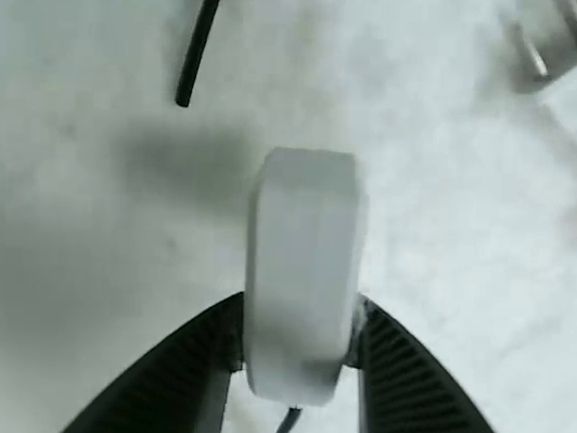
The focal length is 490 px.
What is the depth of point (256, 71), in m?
0.126
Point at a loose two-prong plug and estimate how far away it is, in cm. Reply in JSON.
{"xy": [576, 85], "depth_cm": 11.5}
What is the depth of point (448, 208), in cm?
13.8
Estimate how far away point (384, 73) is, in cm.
12.6
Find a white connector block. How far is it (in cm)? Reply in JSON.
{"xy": [305, 259], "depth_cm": 10.0}
